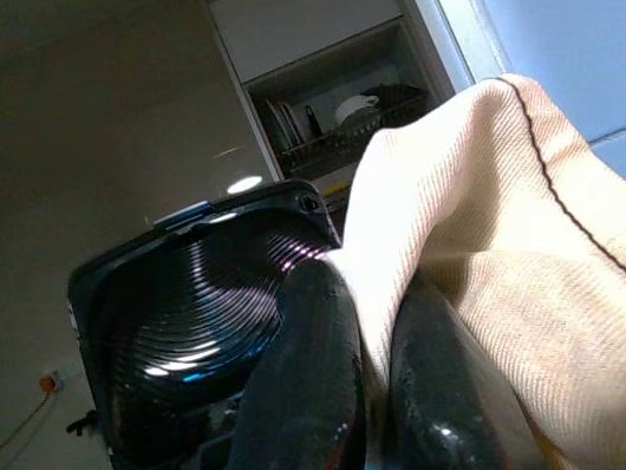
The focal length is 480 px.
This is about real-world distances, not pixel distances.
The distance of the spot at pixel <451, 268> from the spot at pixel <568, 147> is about 3.6 centimeters.
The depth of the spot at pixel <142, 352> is 84.8 centimeters.
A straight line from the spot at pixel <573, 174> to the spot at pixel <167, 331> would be 83.8 centimeters long.
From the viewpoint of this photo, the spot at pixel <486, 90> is 9.5 centimeters away.
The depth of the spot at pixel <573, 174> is 9.5 centimeters.
